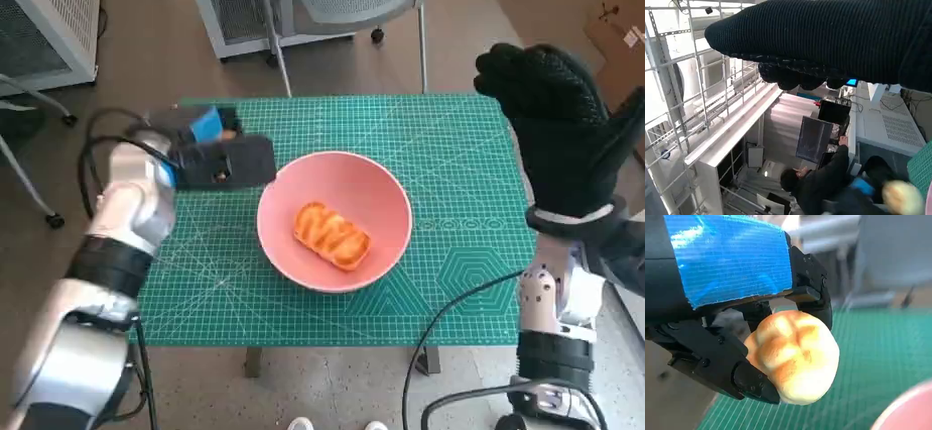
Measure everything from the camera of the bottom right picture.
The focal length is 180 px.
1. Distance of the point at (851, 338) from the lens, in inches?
11.3 in from the camera.
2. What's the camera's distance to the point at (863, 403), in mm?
Its depth is about 204 mm.
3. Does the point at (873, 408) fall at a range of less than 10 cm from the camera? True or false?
false
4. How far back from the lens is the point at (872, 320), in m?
Looks like 0.305 m.
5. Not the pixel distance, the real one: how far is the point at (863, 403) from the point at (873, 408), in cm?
I'd say 1.1 cm.
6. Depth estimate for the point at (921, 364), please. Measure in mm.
I'd say 222 mm.
